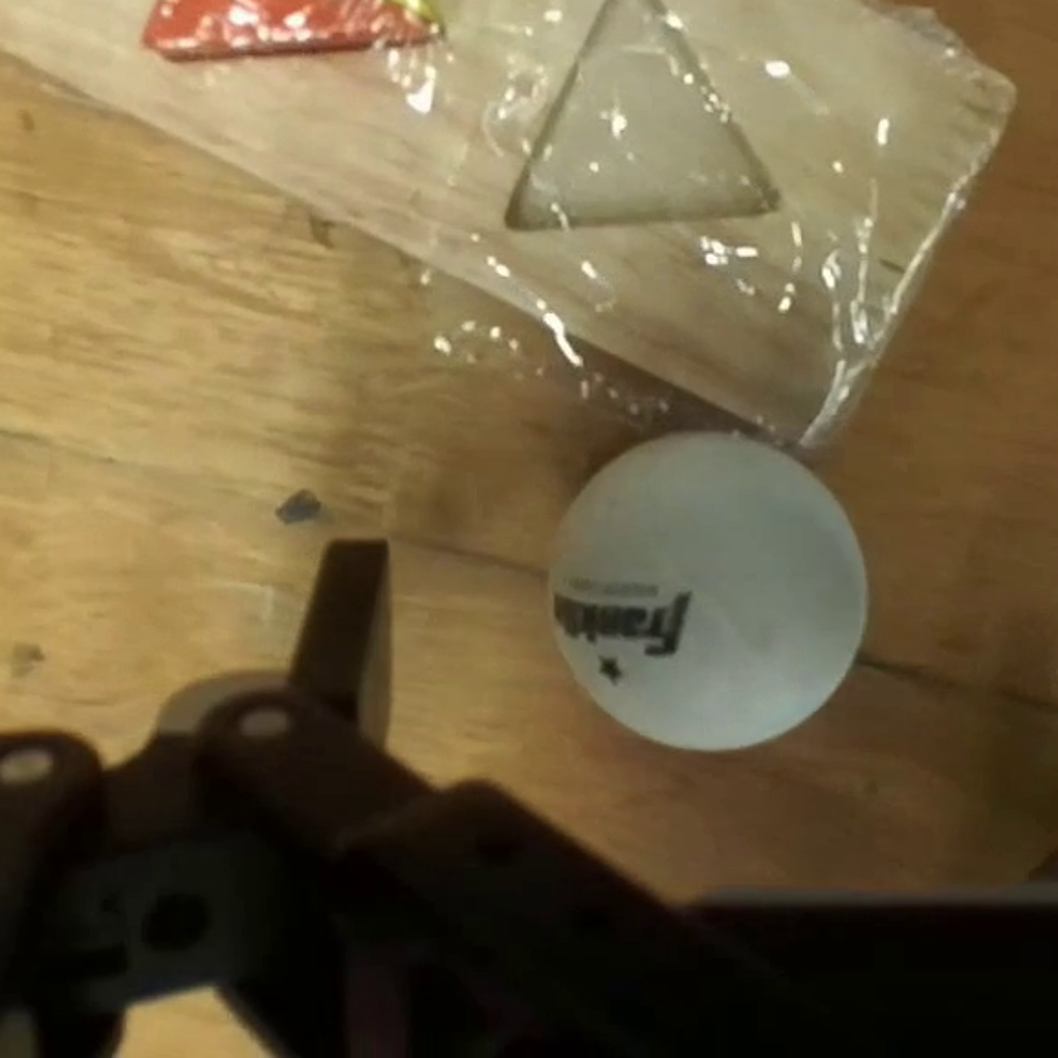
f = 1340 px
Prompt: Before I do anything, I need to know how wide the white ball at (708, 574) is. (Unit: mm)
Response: I'd put it at 37 millimetres.

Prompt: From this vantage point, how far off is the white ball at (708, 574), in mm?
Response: I'd estimate 155 millimetres.

